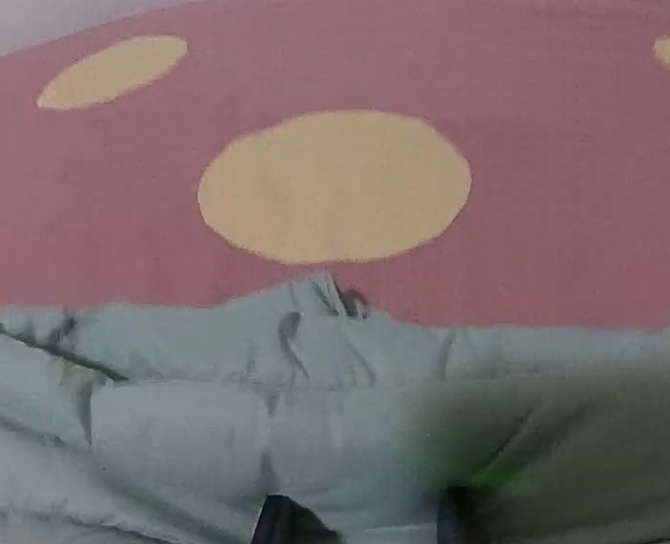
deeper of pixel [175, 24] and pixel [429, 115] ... pixel [175, 24]
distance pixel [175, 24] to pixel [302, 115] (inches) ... 8.8
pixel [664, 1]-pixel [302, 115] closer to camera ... pixel [302, 115]
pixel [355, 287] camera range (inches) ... 7.1
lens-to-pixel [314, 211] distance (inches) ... 8.5
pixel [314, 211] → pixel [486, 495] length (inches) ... 5.2
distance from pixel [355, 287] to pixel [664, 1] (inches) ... 15.9
